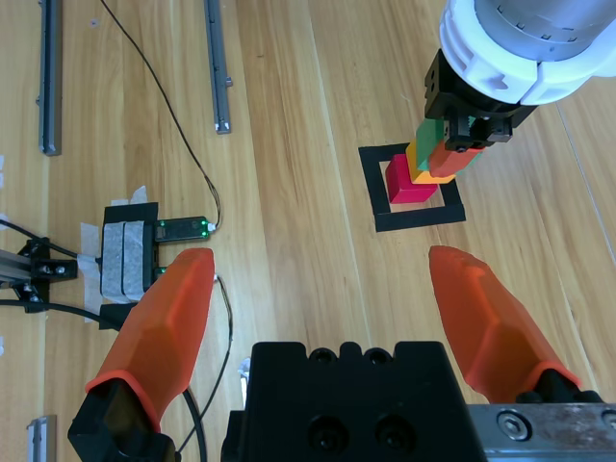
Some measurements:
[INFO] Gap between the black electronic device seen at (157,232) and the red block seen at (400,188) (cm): 18.9cm
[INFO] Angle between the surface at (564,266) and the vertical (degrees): 90 degrees
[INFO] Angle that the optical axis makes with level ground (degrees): 74 degrees
